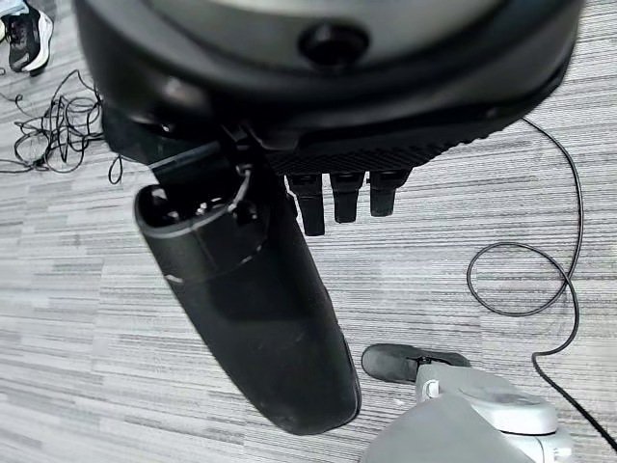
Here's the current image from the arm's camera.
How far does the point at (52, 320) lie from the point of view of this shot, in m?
0.880 m

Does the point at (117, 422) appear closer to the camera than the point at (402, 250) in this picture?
No

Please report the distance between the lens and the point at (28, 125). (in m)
1.028 m

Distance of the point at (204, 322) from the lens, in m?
0.068 m

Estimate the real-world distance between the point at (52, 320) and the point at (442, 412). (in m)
1.093 m

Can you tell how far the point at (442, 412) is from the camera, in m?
0.248 m

